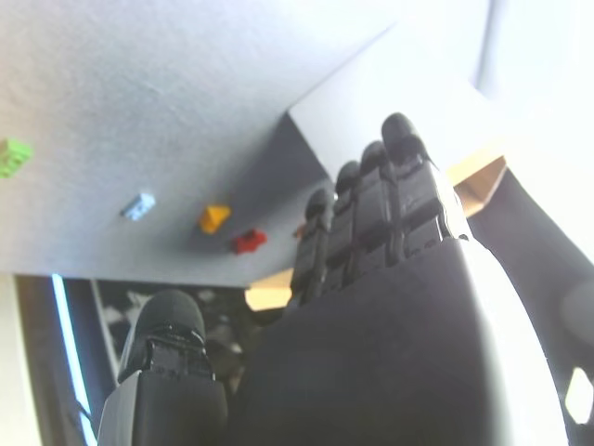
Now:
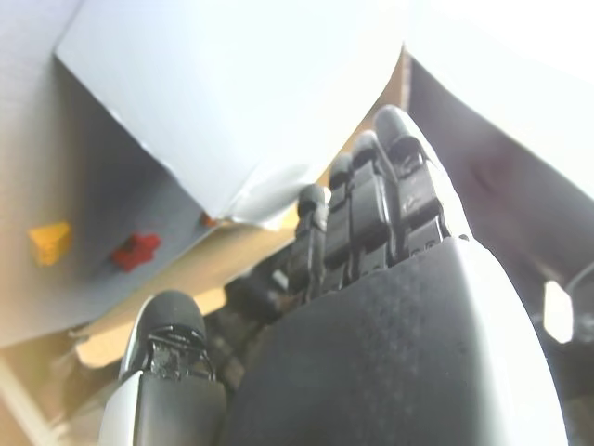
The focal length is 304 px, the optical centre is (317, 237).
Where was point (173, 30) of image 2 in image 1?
[370, 122]
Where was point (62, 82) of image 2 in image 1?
[280, 126]
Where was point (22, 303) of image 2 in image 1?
[170, 253]
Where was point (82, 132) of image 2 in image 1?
[271, 156]
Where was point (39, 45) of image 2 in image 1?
[282, 106]
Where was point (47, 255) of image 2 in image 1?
[212, 226]
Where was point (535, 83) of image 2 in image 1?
out of view
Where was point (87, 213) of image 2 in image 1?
[241, 205]
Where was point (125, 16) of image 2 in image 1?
[341, 105]
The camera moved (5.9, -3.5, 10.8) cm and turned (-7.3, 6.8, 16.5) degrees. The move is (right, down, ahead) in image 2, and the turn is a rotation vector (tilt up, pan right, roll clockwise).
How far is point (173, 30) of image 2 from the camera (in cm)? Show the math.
Same point in image 1: (370, 122)
Lens distortion: small
Without the rotation = (370, 122) rotated by (7.3, -6.8, -16.5) degrees = (294, 71)
Disparity in x = 294 − 173 = 121 px
Pixels from centre = 294 − 317 = -23 px
Depth = (focal length × move right − pixels from centre × move ahead) ÷ disparity = (304 × 5.9 − (-23) × 10.8) ÷ 121 = (1793.6 − (-248.4)) ÷ 121 = 2042 ÷ 121 = 16.9 cm
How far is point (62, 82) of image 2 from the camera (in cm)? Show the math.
Same point in image 1: (280, 126)
Lens distortion: small
Without the rotation = (280, 126) rotated by (7.3, -6.8, -16.5) degrees = (201, 98)
Disparity in x = 201 − 62 = 139 px
Pixels from centre = 201 − 317 = -116 px
Depth = (focal length × move right − pixels from centre × move ahead) ÷ disparity = (304 × 5.9 − (-116) × 10.8) ÷ 139 = (1793.6 − (-1252.8)) ÷ 139 = 3046.4 ÷ 139 = 21.9 cm
